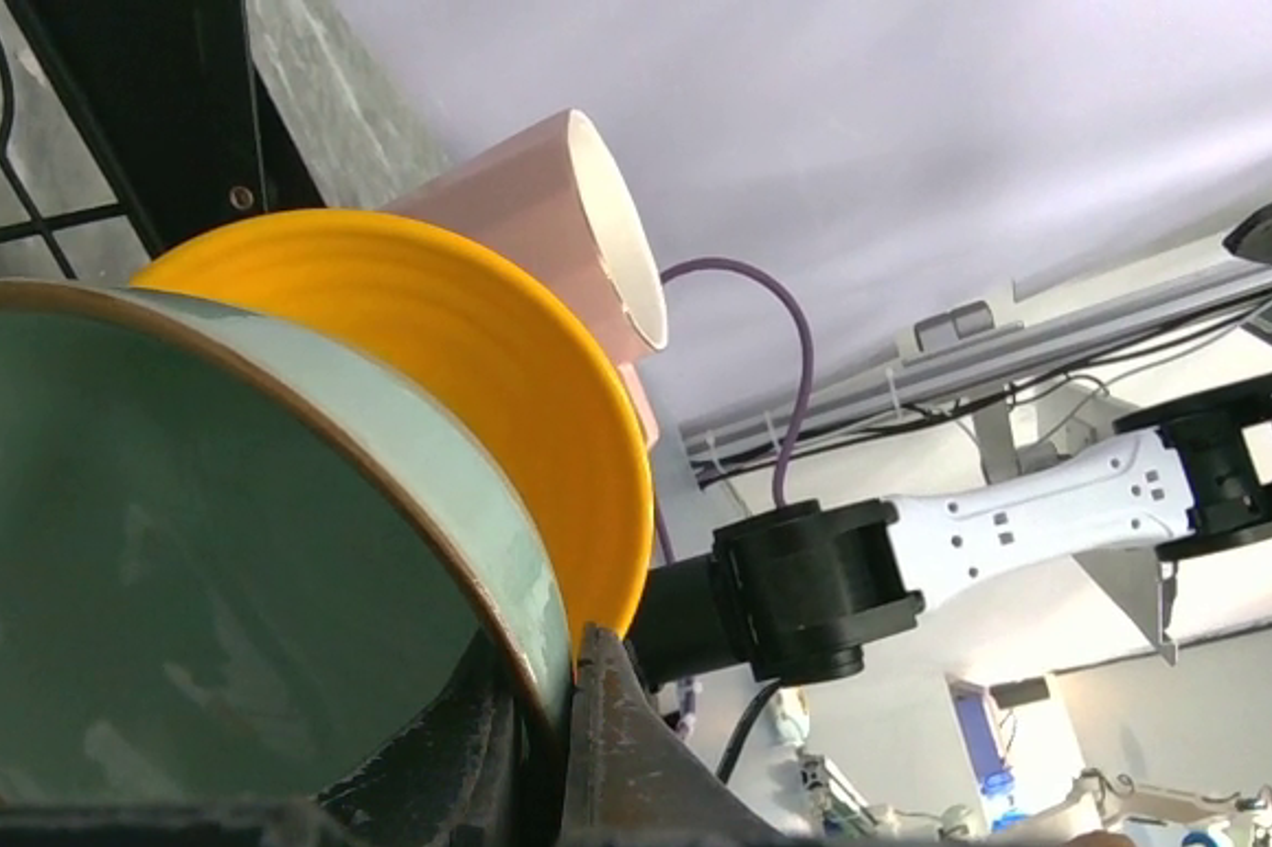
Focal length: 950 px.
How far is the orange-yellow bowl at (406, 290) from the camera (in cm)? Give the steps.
Physical span ≈ 10.1 cm
Edges: (255, 218), (651, 539)
Span in pixels = √((651 − 255)² + (539 − 218)²) = 510 px
Depth = focal length × physical span ÷ span in pixels = 950 × 10.1 ÷ 510 = 18.8 cm
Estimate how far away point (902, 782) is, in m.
2.406
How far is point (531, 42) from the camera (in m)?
0.527
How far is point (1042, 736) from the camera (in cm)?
255.7
